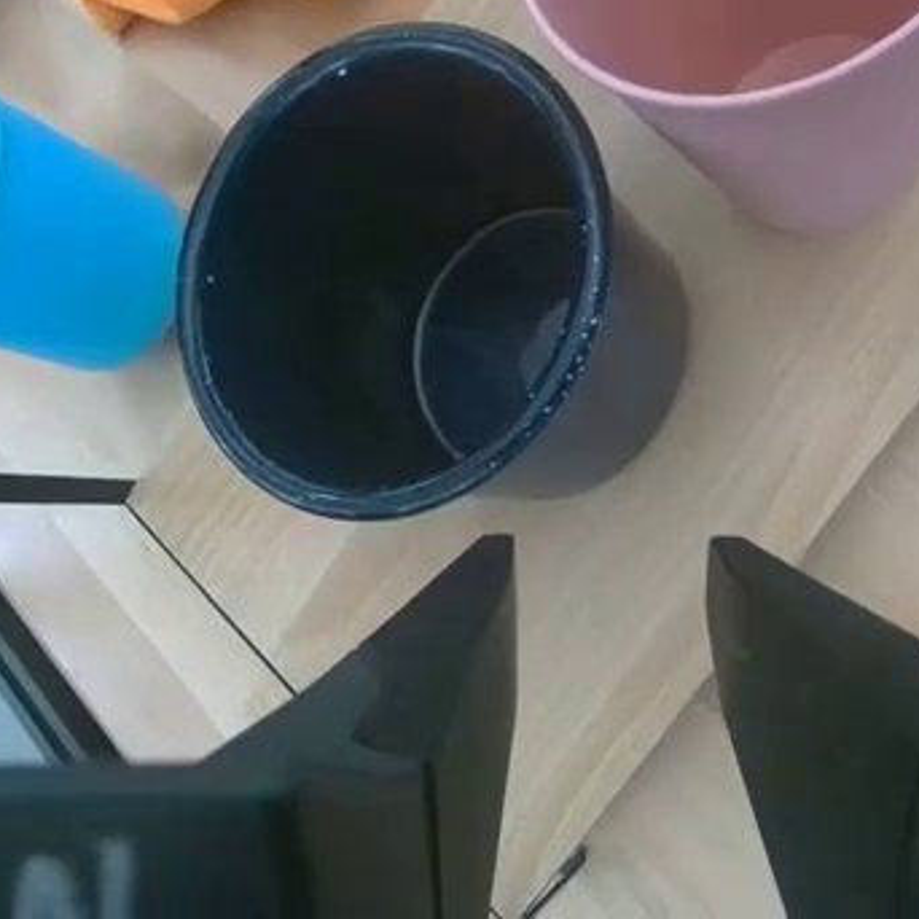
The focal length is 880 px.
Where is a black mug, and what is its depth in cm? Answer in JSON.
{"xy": [393, 270], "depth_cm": 25.8}
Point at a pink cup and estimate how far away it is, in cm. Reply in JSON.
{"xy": [767, 60], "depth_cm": 24.4}
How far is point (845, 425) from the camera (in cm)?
22.6
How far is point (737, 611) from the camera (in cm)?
9.4
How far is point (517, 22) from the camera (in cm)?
28.1
